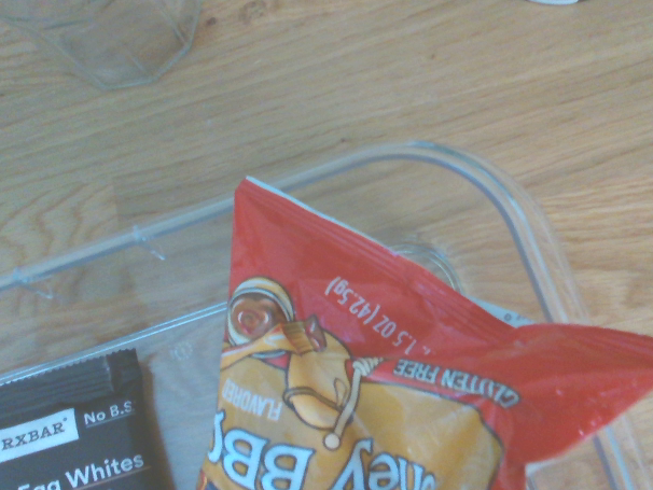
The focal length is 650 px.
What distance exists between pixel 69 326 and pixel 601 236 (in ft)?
0.699

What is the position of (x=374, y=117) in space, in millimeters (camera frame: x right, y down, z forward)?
(20, -52, 267)

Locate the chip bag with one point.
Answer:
(353,419)

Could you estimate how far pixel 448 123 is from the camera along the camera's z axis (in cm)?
26.3

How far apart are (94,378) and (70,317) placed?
0.120ft

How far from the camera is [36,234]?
27.9 cm

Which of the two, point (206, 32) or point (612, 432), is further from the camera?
point (206, 32)

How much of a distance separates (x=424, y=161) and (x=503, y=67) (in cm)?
5.0

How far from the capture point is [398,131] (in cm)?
26.5

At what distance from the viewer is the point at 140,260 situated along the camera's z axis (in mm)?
272

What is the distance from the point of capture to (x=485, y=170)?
0.258 m

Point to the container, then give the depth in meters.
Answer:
(504, 203), 0.255 meters

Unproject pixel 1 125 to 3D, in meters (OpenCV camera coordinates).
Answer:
(-0.142, -0.052, 0.289)

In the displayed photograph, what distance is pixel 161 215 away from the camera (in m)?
0.273

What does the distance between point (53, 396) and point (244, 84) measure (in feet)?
0.473

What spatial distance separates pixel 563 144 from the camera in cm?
25.5

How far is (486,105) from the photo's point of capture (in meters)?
0.262
